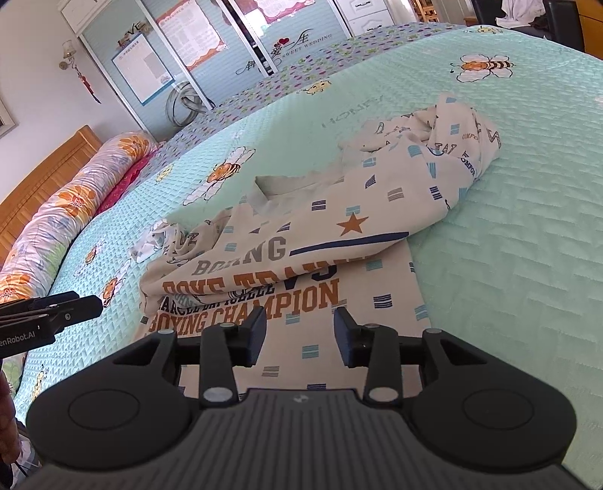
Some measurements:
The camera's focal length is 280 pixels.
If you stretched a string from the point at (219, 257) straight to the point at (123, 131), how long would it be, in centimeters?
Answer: 252.2
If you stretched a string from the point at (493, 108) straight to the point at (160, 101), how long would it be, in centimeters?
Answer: 265.4
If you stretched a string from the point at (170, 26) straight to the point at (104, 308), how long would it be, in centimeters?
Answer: 241.0
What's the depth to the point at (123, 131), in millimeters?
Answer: 1991
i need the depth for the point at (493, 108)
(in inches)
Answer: 10.8
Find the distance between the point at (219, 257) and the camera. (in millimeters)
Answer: 280
